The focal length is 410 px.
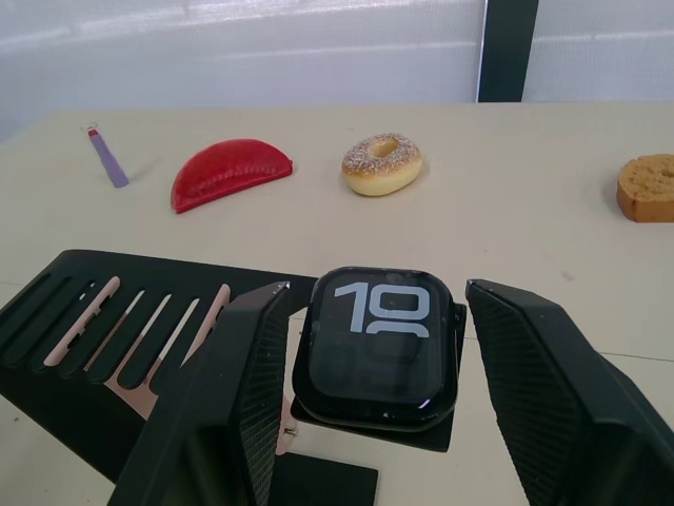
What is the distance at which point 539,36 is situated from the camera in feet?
2.062

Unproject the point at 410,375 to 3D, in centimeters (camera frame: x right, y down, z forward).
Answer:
(1.5, 2.5, 8.4)

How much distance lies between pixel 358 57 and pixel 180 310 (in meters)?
0.693

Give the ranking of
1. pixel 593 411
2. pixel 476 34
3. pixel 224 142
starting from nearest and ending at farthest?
1. pixel 593 411
2. pixel 224 142
3. pixel 476 34

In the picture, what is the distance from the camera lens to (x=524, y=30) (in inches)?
24.07

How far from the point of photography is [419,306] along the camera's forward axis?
0.093 meters

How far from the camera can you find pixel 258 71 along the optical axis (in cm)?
75.8

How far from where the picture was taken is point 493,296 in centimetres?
8.9

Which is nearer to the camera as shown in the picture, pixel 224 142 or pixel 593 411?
pixel 593 411

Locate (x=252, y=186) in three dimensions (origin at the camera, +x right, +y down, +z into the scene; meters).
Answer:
(-0.096, -0.071, 0.474)

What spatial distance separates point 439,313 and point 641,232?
1.159 feet

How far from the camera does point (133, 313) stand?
0.115m

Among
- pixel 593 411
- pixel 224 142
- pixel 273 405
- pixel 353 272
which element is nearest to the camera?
pixel 593 411

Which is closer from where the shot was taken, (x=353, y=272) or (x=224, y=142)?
(x=353, y=272)

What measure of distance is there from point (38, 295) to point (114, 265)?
0.92 inches

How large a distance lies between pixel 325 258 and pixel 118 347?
0.878 feet

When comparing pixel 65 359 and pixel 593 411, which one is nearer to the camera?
pixel 593 411

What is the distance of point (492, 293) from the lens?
0.090m

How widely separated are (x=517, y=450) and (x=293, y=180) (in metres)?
0.423

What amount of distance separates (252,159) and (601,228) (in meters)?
0.353

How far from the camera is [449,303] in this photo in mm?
95

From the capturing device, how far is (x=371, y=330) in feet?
0.298

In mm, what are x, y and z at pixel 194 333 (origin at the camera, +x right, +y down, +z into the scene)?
(-37, 22, 109)
